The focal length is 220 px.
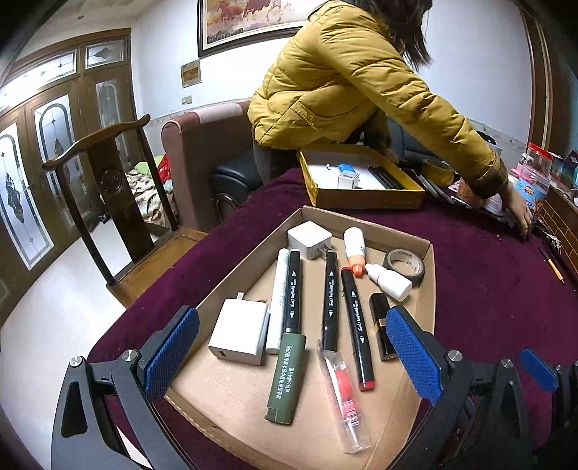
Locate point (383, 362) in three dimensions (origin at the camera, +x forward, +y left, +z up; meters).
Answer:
(0.174, -0.088, -0.111)

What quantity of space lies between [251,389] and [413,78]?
0.510 metres

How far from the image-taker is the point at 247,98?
1679 millimetres

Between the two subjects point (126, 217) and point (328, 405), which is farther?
point (126, 217)

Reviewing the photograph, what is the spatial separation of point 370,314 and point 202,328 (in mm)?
175

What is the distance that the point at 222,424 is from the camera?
0.433 ft

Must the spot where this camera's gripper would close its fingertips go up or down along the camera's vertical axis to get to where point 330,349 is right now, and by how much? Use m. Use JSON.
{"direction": "down", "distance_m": 0.058}

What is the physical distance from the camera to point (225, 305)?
0.204 meters

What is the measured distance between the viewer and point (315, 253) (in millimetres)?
287

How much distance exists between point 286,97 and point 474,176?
46.4 centimetres

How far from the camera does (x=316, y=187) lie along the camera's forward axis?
1.182ft

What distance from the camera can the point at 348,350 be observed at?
18.8 centimetres

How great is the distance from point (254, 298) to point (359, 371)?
0.138m

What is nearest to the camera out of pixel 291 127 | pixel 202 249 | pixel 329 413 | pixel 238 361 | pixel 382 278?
pixel 329 413

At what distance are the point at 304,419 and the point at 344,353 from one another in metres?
0.073

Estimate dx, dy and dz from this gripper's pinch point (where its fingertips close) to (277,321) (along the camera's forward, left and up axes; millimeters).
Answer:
(74, 12, -39)

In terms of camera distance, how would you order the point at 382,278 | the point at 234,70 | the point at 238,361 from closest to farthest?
the point at 238,361 < the point at 382,278 < the point at 234,70

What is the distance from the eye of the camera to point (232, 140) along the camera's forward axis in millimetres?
1376

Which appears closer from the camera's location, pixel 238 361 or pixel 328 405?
pixel 328 405

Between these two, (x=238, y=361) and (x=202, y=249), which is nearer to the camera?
(x=238, y=361)

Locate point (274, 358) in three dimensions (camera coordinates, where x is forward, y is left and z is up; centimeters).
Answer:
(18.5, 1.5, -10.5)

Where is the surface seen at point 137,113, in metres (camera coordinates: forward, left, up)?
(2.120, 2.103, 1.802)

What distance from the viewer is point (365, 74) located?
12.01 inches

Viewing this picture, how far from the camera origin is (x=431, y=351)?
6.5 cm

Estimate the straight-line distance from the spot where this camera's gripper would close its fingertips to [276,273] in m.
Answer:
0.128

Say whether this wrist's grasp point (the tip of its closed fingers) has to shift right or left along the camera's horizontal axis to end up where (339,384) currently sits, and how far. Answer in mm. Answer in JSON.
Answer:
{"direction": "right", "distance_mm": 39}

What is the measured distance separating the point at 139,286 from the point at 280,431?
677mm
